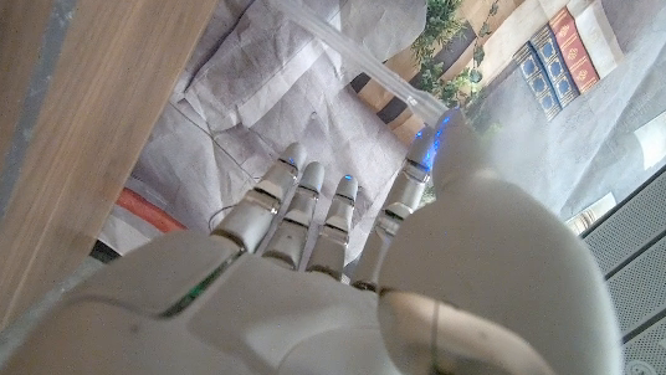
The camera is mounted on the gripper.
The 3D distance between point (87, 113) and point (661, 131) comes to 910mm.
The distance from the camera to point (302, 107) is 498mm.
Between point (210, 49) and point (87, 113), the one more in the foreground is point (87, 113).
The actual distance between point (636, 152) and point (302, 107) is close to 655mm.
